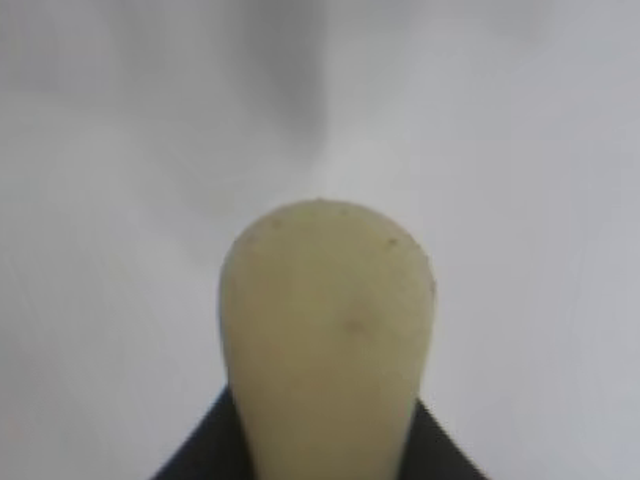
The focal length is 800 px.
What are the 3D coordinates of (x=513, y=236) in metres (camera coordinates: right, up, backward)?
(0.047, 0.001, -0.195)

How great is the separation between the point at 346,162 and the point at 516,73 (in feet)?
0.142

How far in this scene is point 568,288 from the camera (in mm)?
201

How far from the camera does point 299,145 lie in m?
0.188

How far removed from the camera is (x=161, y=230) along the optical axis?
0.666ft

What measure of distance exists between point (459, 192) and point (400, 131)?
21mm

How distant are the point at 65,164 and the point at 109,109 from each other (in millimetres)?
20

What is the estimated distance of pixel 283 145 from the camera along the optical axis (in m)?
0.188

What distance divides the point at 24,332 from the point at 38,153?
0.182ft

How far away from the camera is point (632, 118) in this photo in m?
0.177

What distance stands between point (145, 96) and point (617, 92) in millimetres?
105

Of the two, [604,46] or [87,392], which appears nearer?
[604,46]

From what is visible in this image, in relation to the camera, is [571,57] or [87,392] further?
[87,392]

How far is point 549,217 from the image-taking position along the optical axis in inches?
7.55

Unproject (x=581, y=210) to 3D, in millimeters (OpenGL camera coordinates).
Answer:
(61, 7, -190)

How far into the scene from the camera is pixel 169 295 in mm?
213

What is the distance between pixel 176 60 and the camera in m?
0.180

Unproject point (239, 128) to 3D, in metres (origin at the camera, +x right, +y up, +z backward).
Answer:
(-0.019, 0.026, -0.187)

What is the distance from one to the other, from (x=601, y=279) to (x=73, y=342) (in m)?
0.140

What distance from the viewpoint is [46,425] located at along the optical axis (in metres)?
0.238
